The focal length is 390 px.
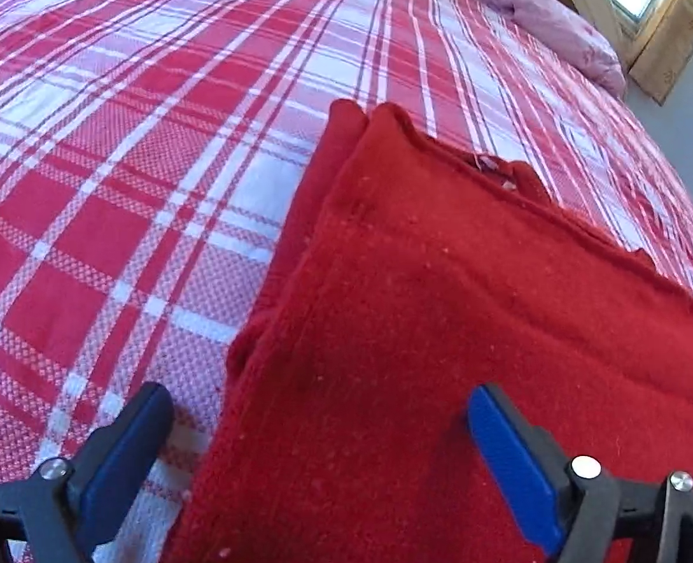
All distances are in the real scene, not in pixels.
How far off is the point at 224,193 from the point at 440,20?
565mm

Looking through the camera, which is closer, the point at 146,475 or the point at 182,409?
the point at 146,475

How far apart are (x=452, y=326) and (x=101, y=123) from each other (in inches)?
7.09

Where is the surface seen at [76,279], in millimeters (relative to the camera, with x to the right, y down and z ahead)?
(-90, -1, 107)

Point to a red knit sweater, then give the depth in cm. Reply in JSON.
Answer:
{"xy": [457, 355], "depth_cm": 11.1}

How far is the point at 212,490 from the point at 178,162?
13.6 cm

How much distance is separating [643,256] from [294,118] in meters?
0.282

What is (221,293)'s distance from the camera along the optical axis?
125mm

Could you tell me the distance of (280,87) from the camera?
0.712 feet

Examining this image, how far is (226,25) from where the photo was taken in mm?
259

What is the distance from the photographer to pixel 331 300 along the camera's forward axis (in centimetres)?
10.1

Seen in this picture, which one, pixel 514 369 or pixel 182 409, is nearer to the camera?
pixel 182 409

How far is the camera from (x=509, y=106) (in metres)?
0.351

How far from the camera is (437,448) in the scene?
95mm

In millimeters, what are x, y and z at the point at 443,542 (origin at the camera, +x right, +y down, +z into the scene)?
(26, 66, 81)

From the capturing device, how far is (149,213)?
133mm

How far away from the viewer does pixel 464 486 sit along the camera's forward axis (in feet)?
0.299

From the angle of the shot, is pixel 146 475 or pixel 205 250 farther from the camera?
pixel 205 250
